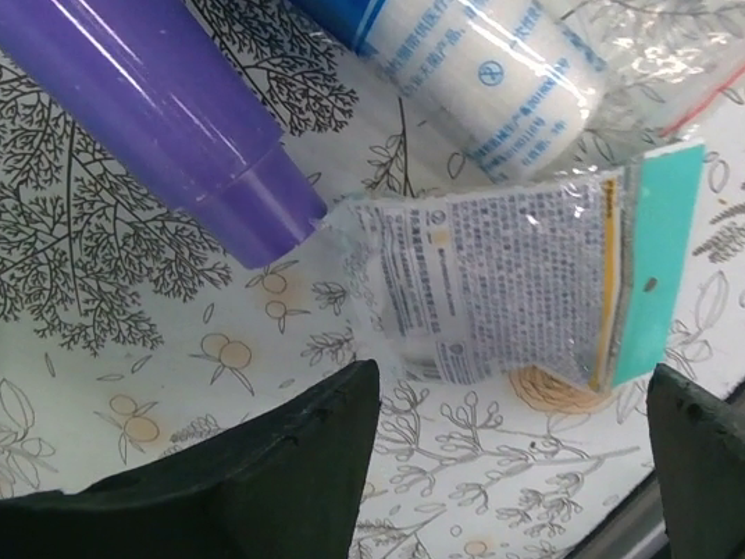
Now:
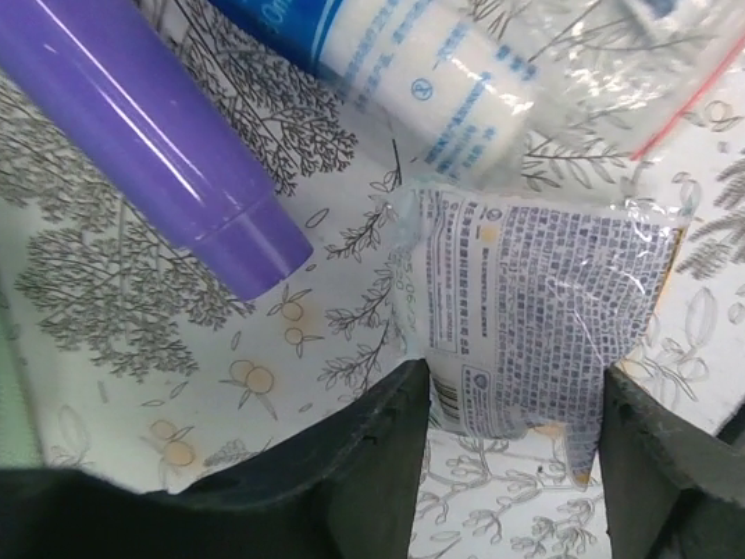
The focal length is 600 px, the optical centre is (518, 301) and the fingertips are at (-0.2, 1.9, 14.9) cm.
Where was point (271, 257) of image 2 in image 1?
[283, 220]
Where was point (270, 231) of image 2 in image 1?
[279, 191]
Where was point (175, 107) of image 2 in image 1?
[168, 43]
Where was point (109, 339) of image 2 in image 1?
[56, 309]
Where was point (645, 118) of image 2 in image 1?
[682, 92]
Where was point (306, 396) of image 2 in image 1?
[288, 371]
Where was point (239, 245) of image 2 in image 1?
[245, 206]
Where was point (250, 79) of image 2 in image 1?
[231, 18]
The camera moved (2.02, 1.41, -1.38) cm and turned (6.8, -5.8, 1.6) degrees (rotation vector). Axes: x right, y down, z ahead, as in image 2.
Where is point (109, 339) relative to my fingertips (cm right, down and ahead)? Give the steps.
Same point in image 1: (56, 309)
Lens distortion: small
Without the rotation = (56, 309) rotated by (-6.8, 5.8, -1.6) degrees = (144, 389)
Disparity in y = 389 − 339 = 50 px
Pixels from centre = 389 − 301 = 88 px
Depth = (focal length × move down − pixels from centre × move ahead) / disparity = (600 × 1.41 − 88 × (-1.38)) / 50 = (846 − (-121.44)) / 50 = 967.44 / 50 = 19.3 cm
Right of the camera ≈ -13.4 cm
Down from the camera ≈ 1.3 cm
From the fingertips = (right, down, depth) − fingertips = (-13.4, 1.3, 19.3) − (-0.2, 1.9, 14.9) = (-13.2, -0.6, 4.4) cm
Would closing now pinch that exact spot? no
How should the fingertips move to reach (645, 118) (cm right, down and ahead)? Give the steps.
Same point in image 1: (682, 92)
Lens distortion: small
Without the rotation = (682, 92) rotated by (-6.8, 5.8, -1.6) degrees = (737, 158)
Disparity in x = 737 − 645 = 92 px
Pixels from centre = 737 − 518 = 219 px
Depth = (focal length × move right − pixels from centre × move ahead) / disparity = (600 × 2.02 − 219 × (-1.38)) / 92 = (1212 − (-302.22)) / 92 = 1514.22 / 92 = 16.5 cm
Right of the camera = (x − centre x) × depth / focal length = (645 − 518) × 16.5 / 600 = 3.5 cm
Down from the camera = (y − centre y) × depth / focal length = (118 − 301) × 16.5 / 600 = -5.0 cm
From the fingertips = (right, down, depth) − fingertips = (3.5, -5.0, 16.5) − (-0.2, 1.9, 14.9) = (3.7, -6.9, 1.6) cm
Would closing now pinch that exact spot? no
